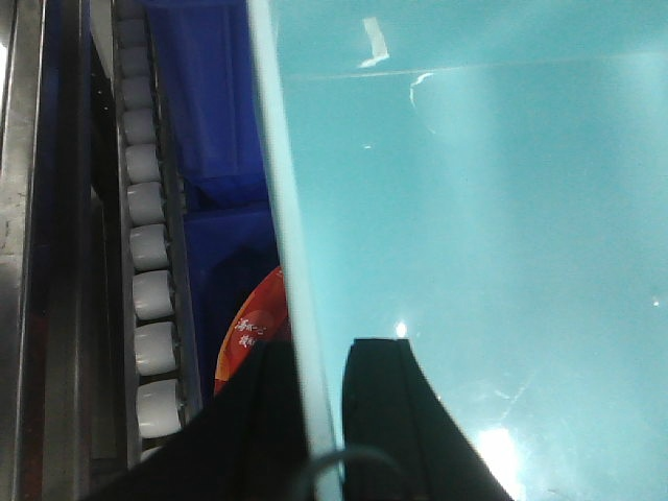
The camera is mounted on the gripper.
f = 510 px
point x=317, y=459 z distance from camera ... 8.2 cm.
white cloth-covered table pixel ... White cloth-covered table not found.
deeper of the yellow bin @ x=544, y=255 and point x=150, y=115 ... Not found.
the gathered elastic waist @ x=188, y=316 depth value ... Not visible.
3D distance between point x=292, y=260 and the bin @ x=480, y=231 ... 12.2 cm.
